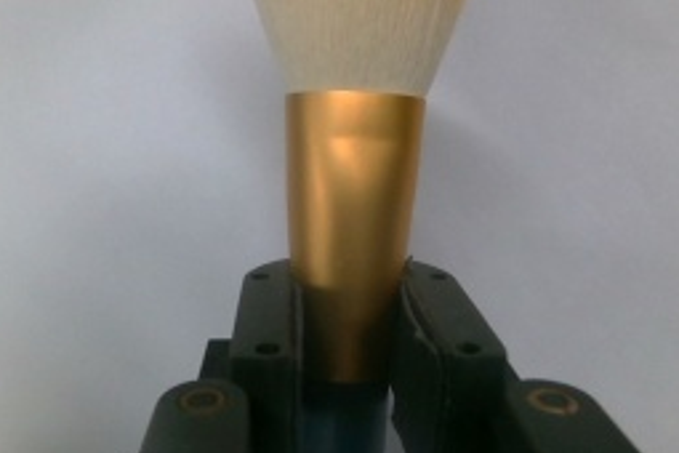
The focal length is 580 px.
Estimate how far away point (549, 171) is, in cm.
12.8
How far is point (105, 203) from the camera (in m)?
0.141
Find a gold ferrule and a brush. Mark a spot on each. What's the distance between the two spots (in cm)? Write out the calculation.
Gold ferrule: pixel (352, 129), depth ≈ 7.6 cm
Brush: pixel (360, 11), depth ≈ 7.4 cm
Difference in the image plane ≈ 1.5 cm
Depth difference = 7.6 - 7.4 = 0.2 cm
Straight-line distance = sqrt(difference in the image plane^2 + depth difference^2) = sqrt(1.5^2 + 0.2^2) = 1.5 cm
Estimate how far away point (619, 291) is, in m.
0.126
